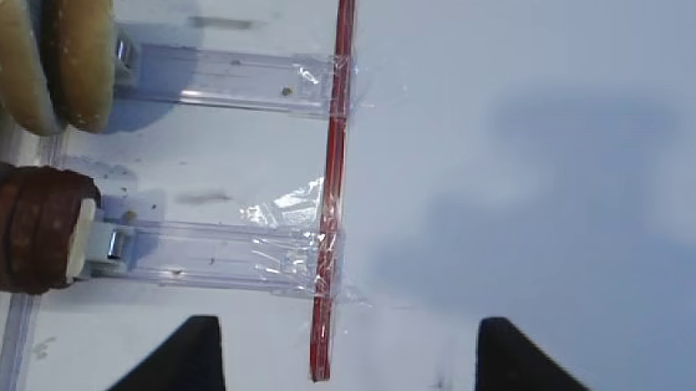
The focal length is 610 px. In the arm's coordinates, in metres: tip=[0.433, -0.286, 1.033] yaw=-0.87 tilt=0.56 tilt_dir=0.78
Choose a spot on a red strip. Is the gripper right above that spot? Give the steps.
Red strip: at (345, 20)
Where the gripper would land: (367, 324)
Offset right in the picture ≈ -0.013 m
Offset up in the picture ≈ 0.186 m
Picture right, in the arm's axes = (cos(yaw), sin(yaw)) = (cos(-0.87), sin(-0.87)) = (0.645, -0.764)
Picture up, in the arm's axes = (-sin(yaw), cos(yaw)) = (0.764, 0.645)
Move = offset right * picture right + offset up * picture up = -0.013 * (0.645, -0.764) + 0.186 * (0.764, 0.645) = (0.134, 0.130) m
Goal = tip + move = (0.433, -0.286) + (0.134, 0.130) = (0.567, -0.156) m
Distance to move = sqrt(0.134^2 + 0.130^2) = 0.187 m
Lined up (within 0.02 m)? 0.187 >= 0.02, so no
